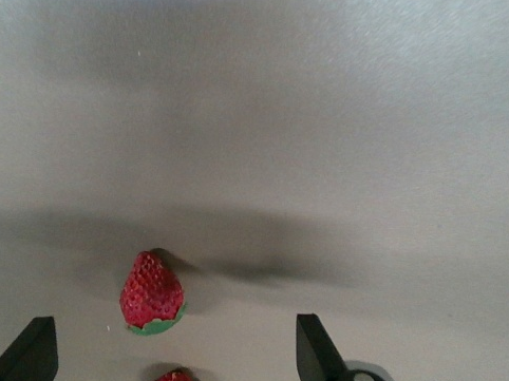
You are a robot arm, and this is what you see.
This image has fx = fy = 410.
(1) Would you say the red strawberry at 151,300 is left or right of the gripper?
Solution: Left, as far as I can tell.
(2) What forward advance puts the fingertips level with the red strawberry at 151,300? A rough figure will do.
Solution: Estimated 2 centimeters.
